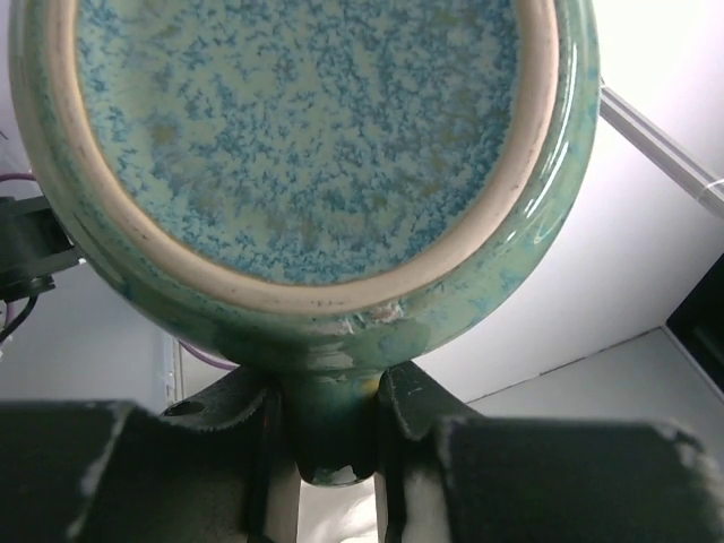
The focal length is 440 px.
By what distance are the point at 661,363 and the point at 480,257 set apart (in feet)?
7.930

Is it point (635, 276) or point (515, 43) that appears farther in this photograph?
point (635, 276)

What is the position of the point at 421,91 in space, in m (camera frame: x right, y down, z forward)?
(0.012, -0.036, 0.086)

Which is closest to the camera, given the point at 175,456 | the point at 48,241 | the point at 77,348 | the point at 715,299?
the point at 175,456

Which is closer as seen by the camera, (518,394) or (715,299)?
(715,299)

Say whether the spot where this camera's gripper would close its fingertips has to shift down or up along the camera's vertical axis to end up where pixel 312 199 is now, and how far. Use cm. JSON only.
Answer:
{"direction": "up", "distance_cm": 3.2}

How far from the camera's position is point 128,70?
0.282ft

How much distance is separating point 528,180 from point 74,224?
3.43 inches

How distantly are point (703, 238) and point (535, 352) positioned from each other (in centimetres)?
79.4

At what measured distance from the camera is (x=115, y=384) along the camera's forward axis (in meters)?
0.671

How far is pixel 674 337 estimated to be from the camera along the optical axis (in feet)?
6.761

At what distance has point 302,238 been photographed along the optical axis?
8.3 cm

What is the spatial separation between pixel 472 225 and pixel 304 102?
0.040 m

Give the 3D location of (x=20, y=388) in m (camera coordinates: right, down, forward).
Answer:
(-0.379, 0.128, 0.489)

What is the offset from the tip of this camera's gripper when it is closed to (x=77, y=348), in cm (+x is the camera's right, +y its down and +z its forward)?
(-38.7, 8.6, 46.0)

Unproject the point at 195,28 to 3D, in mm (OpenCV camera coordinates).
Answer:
(-33, -49, 87)

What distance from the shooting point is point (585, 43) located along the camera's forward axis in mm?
84

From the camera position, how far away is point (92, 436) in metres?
0.032

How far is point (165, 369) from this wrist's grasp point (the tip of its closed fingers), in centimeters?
81.0

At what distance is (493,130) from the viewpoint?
8.4cm

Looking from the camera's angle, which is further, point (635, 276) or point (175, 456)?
point (635, 276)

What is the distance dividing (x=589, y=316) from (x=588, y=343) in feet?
0.953

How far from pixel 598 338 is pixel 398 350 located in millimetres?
2379

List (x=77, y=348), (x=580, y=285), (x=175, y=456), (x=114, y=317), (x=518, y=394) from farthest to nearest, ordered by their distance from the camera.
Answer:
(x=518, y=394) → (x=580, y=285) → (x=114, y=317) → (x=77, y=348) → (x=175, y=456)

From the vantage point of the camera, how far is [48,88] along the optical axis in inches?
3.21

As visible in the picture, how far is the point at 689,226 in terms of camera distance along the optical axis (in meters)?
1.605

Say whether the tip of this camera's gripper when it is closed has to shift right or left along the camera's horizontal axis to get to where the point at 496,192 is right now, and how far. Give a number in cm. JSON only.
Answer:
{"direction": "right", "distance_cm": 3.1}
